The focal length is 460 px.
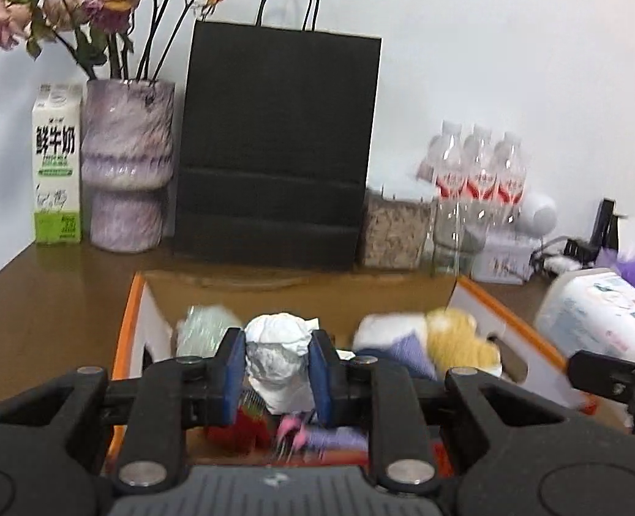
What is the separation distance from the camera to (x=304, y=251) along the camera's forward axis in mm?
645

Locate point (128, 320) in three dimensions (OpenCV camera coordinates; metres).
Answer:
(-0.135, 0.047, 0.308)

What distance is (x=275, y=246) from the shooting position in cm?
63.8

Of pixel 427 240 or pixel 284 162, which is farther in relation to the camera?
pixel 427 240

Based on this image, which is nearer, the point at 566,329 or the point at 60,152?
the point at 566,329

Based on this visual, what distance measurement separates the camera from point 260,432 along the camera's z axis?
0.279 metres

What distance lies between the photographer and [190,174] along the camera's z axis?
593 millimetres

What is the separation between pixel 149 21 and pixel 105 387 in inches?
24.61

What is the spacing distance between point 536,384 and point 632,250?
0.443 m

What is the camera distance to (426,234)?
676mm

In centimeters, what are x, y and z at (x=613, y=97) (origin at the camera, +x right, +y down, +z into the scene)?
(61.6, -31.3, 75.1)

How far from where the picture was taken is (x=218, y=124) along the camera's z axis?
578 mm

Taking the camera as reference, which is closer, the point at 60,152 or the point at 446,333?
the point at 446,333

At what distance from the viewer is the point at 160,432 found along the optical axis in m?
0.071

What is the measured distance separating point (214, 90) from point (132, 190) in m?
0.177

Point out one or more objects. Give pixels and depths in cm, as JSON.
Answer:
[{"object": "small white plaster bust", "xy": [280, 360], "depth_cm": 13.9}, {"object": "orange-edged cardboard box", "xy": [135, 314], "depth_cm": 32.6}, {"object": "plastic bottle", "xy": [613, 323], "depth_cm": 18.8}, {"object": "black paper bag", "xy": [276, 149], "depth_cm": 59.9}, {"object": "jar", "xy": [395, 228], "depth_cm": 66.3}, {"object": "milk carton", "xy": [57, 167], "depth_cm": 57.0}]

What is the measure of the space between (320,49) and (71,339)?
1.520 ft

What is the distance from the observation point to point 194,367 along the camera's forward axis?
3.97 inches
